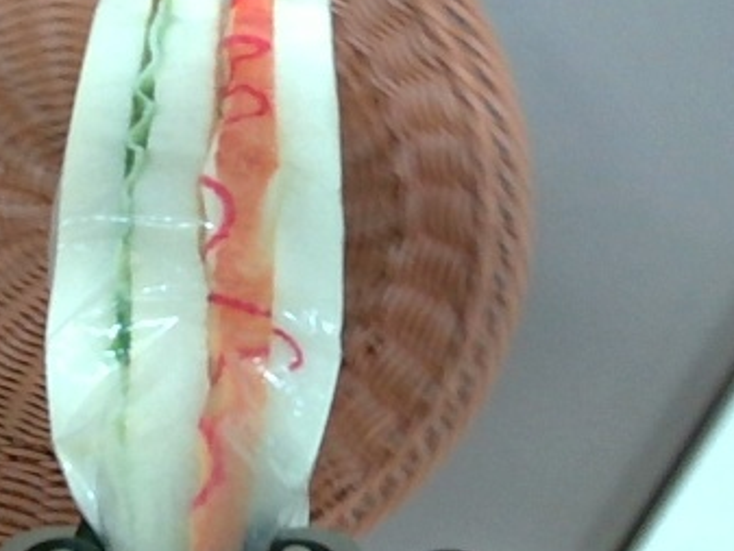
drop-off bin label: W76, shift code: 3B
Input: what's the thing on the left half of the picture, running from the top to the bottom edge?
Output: it's a sandwich in clear plastic wrap.
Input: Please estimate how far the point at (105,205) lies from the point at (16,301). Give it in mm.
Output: About 208 millimetres
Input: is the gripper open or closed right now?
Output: it looks open, with its two fingertips apart at the bottom edge.
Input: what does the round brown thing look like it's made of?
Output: woven wicker or rattan
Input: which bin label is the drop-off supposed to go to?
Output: the drop-off bin label is W76.
